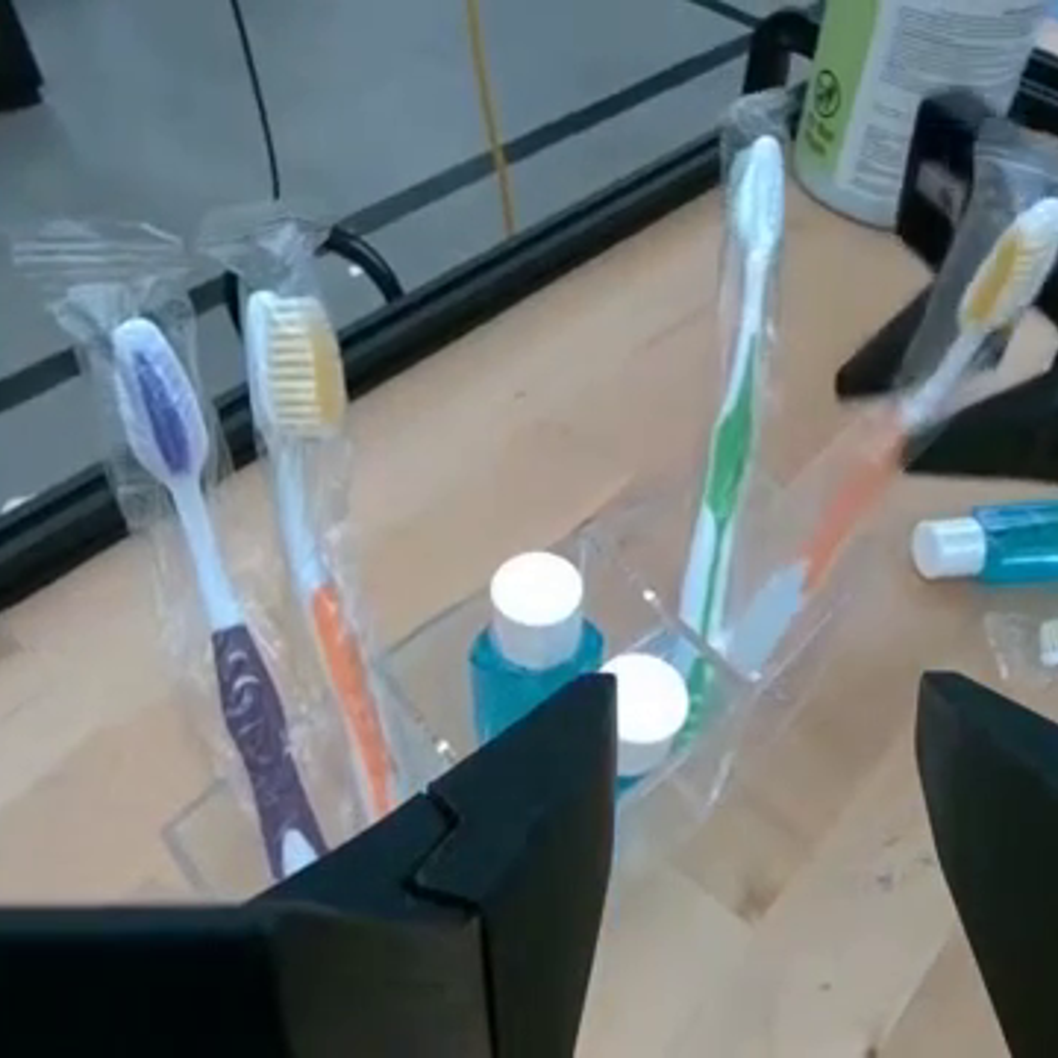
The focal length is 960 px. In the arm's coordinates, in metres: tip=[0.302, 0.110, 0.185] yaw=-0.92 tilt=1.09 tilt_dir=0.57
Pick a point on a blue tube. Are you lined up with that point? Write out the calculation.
Blue tube: at (1038, 542)
Going straight down, the gripper lands: below the image
Offset right in the image ≈ 0.152 m
Offset up in the image ≈ 0.181 m
Image right, in the arm's axes = (cos(yaw), sin(yaw)) = (cos(-0.92), sin(-0.92)) = (0.606, -0.796)
Image up, in the arm's axes = (-sin(yaw), cos(yaw)) = (0.796, 0.606)
Move = offset right * image right + offset up * image up = 0.152 * (0.606, -0.796) + 0.181 * (0.796, 0.606) = (0.236, -0.011) m
Goal = tip + move = (0.302, 0.110) + (0.236, -0.011) = (0.538, 0.099) m
Distance to move = sqrt(0.236^2 + (-0.011)^2) = 0.236 m
Lined up (within 0.02 m)? 0.236 >= 0.02, so no
